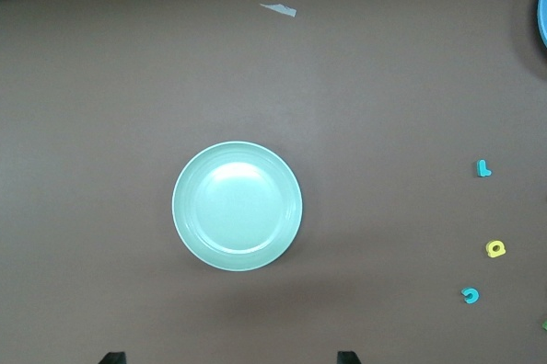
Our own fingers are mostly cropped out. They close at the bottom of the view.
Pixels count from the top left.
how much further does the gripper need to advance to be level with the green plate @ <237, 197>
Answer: About 394 millimetres
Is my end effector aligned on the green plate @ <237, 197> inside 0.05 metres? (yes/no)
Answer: No
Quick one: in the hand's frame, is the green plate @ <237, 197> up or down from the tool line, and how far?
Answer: Up: 70 millimetres
